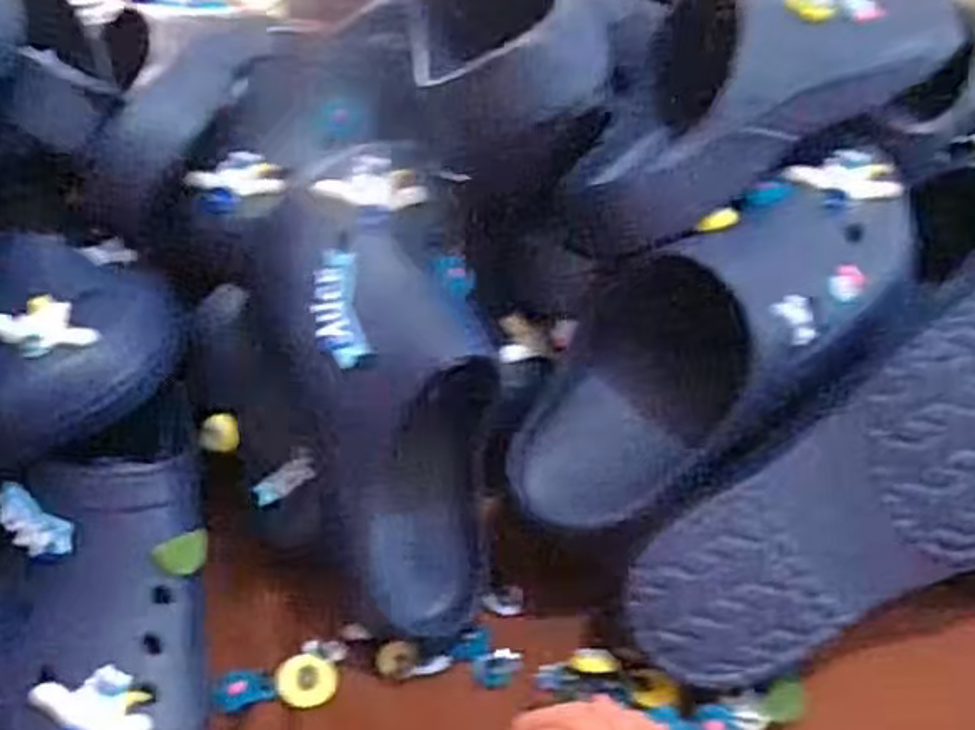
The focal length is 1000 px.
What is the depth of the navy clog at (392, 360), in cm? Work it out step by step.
Endpoints: (326, 157), (461, 635)
Real size ≈ 28.3 cm
Size in pixels = √((461 - 326)² + (635 - 157)²) = 497 px
Distance = focal length · real size / size in pixels = 1000 · 28.3 / 497 = 56.9 cm
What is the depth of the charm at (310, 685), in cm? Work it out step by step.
Endpoints: (274, 680), (339, 680)
Real size ≈ 3.6 cm
Size in pixels = 339 - 274 = 65 px
Distance = focal length · real size / size in pixels = 1000 · 3.6 / 65 = 55.4 cm
